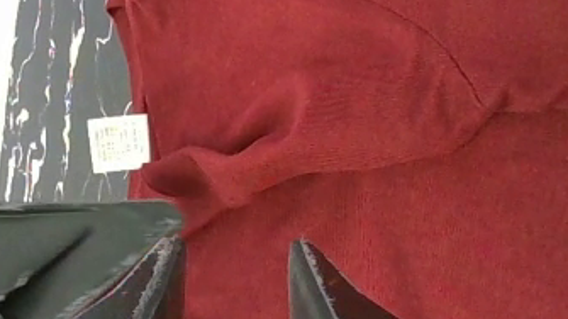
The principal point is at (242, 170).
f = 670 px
Determine the 3D coordinates of the white label in the camera frame, defined as x forward, y right, z down, and express them in cm.
Answer: (37.5, -7.0, -1.8)
